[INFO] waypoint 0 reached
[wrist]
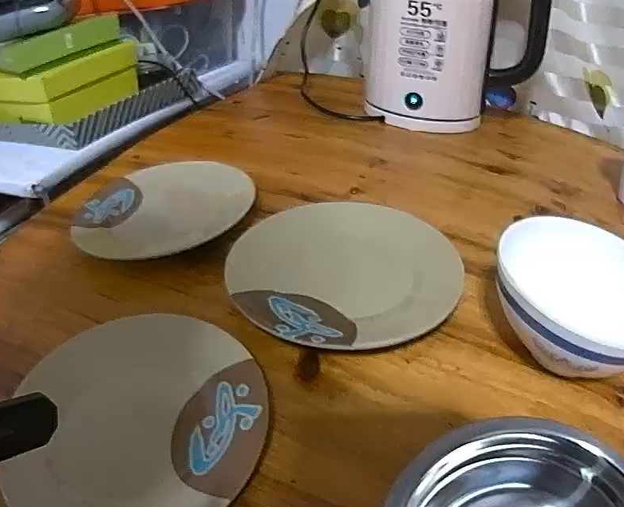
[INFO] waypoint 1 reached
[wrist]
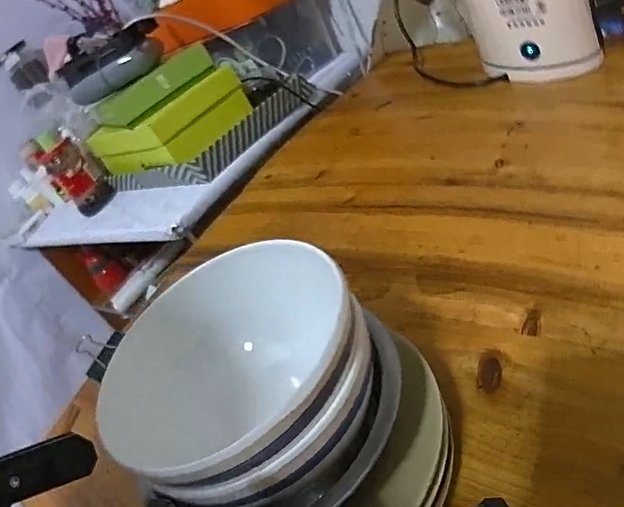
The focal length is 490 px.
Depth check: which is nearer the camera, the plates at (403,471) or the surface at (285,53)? The plates at (403,471).
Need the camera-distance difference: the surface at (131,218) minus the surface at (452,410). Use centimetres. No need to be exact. Around 43cm.
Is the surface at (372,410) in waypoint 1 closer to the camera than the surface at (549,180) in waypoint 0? Yes.
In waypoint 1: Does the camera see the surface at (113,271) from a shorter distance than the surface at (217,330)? No.
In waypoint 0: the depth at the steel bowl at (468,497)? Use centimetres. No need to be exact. Around 18cm.
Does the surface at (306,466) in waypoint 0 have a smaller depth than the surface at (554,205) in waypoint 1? Yes.
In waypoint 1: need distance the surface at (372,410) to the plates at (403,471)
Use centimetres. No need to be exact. Around 3cm.
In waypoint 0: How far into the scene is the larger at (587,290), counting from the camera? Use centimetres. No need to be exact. Around 27cm.
